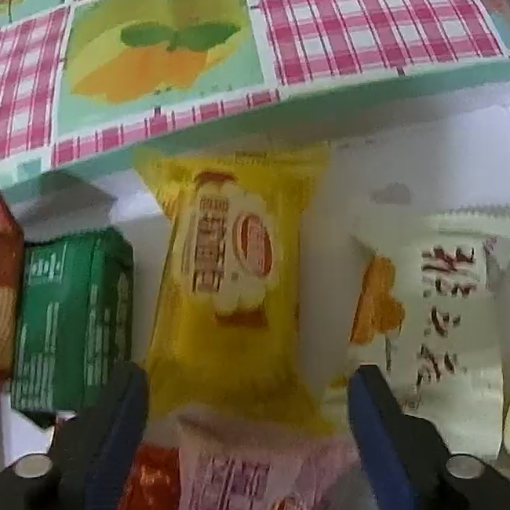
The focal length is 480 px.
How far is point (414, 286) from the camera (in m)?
0.154
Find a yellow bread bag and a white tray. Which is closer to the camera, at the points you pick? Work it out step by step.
Yellow bread bag: pixel (227, 304), depth ≈ 13.5 cm
White tray: pixel (489, 134), depth ≈ 19.5 cm
Comparison: 13.5 < 19.5
Answer: yellow bread bag
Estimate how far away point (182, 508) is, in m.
0.129
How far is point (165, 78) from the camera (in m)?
0.238
